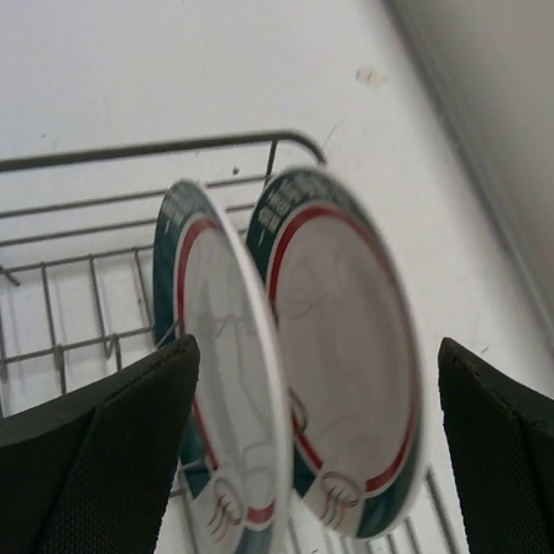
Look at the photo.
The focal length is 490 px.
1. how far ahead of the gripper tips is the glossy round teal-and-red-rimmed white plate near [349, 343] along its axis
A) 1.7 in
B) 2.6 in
B
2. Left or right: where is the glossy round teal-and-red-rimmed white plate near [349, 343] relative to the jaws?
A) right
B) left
A
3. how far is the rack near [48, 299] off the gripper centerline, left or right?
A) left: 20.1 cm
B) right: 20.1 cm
A
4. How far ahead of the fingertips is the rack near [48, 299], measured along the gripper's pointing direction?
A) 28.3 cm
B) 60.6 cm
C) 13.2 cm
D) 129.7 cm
C
